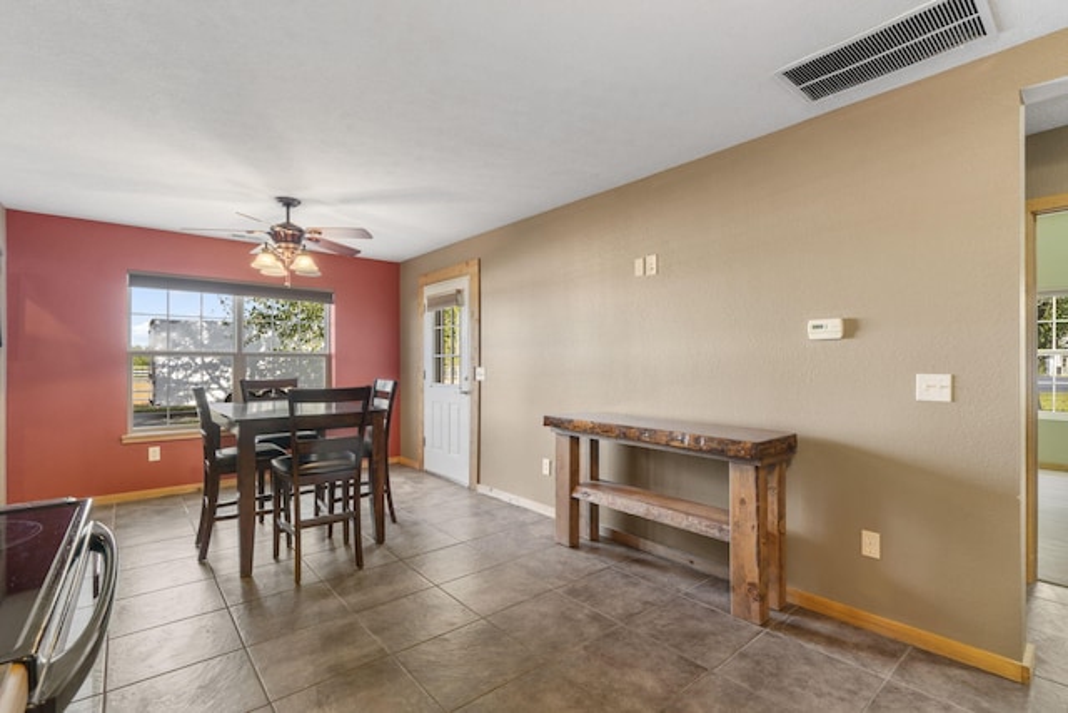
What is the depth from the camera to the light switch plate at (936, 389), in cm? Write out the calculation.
Edges: (914, 388), (953, 388)
True size across the view ~ 16.7 cm
Size in the image = 953 - 914 = 39 px
Focal length ~ 500 px
Depth = focal length * true size / size in the image = 500 * 16.7 / 39 = 214.1 cm
